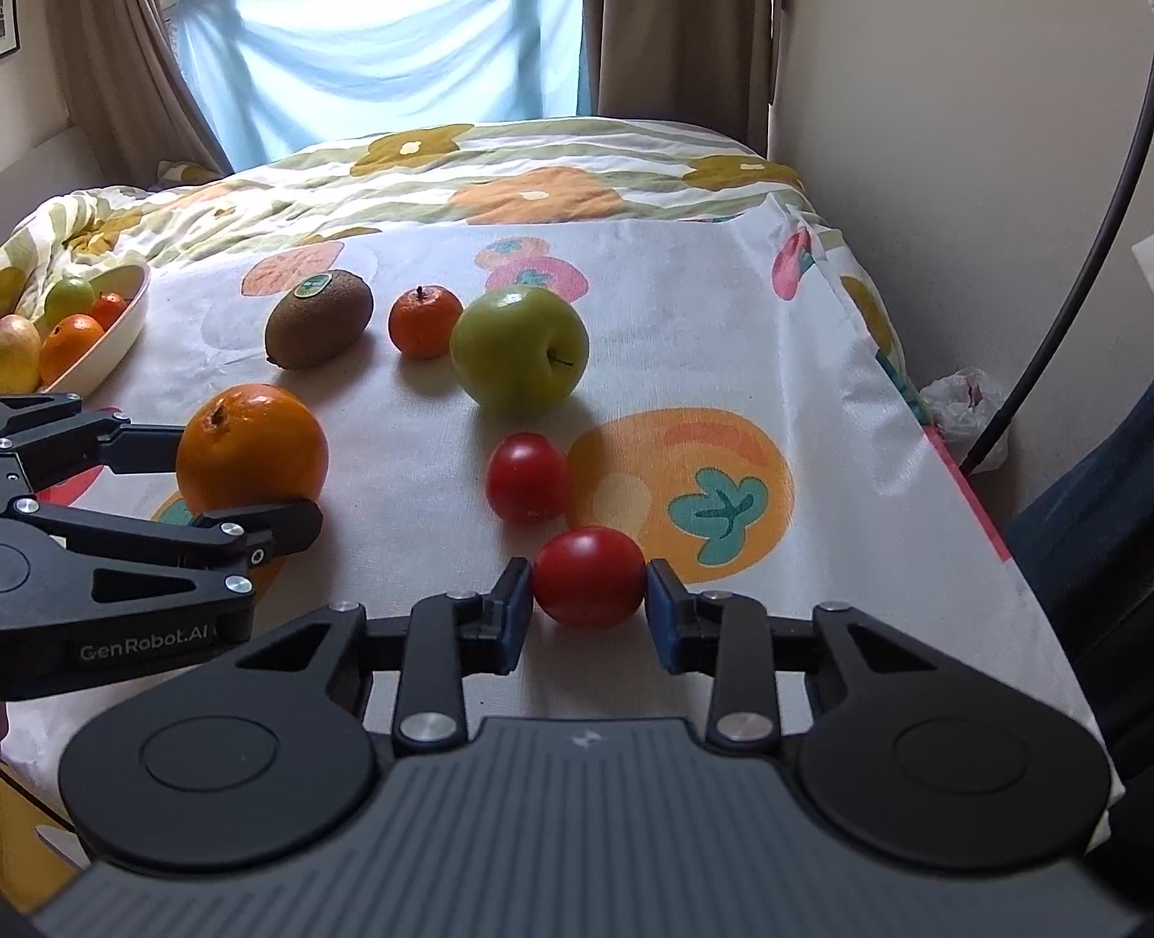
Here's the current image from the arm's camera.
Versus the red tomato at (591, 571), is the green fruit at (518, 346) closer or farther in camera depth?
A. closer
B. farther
B
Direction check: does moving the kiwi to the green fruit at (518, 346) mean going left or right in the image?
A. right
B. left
A
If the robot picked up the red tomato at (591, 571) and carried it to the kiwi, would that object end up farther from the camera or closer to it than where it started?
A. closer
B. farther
B
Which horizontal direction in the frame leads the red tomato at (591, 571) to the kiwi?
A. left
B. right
A
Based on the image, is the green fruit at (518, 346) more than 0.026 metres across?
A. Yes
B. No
A
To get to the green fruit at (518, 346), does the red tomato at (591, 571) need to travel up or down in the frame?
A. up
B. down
A
